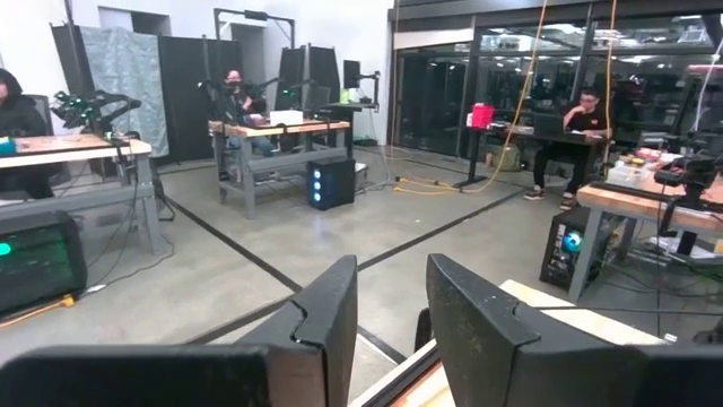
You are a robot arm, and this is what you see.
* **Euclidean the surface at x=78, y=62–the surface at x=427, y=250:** 4.40 meters
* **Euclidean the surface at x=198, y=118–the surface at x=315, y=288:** 5.97 meters
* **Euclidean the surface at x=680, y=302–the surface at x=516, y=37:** 4.01 meters
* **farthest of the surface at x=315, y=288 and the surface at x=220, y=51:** the surface at x=220, y=51
